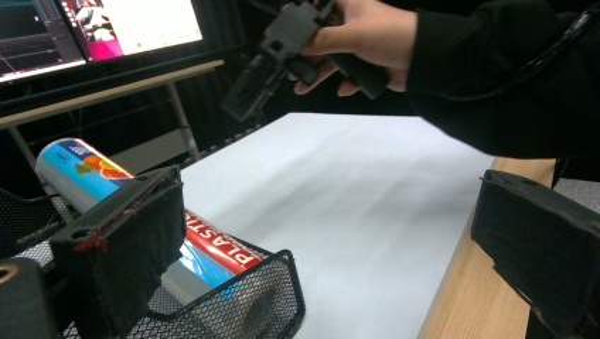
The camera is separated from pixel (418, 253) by 29.2 cm.
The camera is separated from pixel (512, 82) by 25.4 cm.
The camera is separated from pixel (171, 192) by 8.4 cm.
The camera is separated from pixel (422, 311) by 23.7 cm.
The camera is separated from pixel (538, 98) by 25.5 cm.
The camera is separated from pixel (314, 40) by 25.0 cm.
